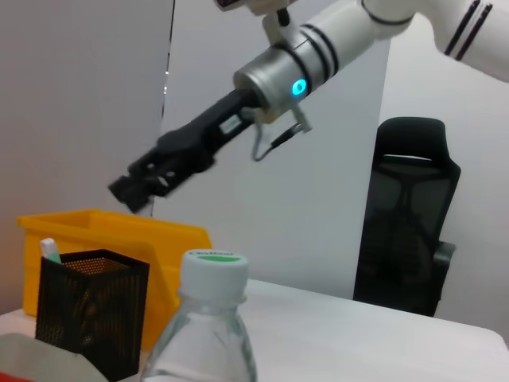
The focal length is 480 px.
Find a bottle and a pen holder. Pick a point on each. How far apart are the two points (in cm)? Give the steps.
Bottle: at (203, 346), depth ≈ 21.0 cm
Pen holder: at (91, 308), depth ≈ 42.0 cm
Offset across the image ≈ 12.1 cm
Depth offset = 42.0 - 21.0 = 21.0 cm
Total distance = √(offset across the image² + depth offset²) = √(12.1² + 21.0²) = 24.2 cm
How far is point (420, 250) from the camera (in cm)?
211.8
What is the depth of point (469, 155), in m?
2.310
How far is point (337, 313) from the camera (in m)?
0.733
